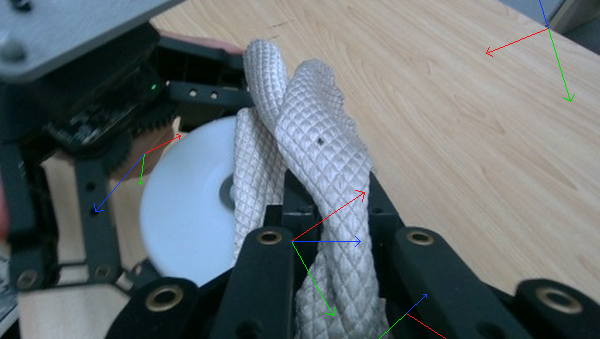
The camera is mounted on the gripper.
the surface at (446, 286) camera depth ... 56 millimeters
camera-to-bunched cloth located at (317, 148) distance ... 87 millimeters
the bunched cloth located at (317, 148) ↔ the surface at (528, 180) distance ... 259 millimeters
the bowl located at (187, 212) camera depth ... 113 millimeters
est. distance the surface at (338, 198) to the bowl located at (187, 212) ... 61 millimeters
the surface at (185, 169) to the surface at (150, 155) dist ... 68 millimeters
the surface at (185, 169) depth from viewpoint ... 121 millimeters
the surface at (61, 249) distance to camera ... 233 millimeters
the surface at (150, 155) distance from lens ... 176 millimeters
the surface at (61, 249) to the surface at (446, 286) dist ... 277 millimeters
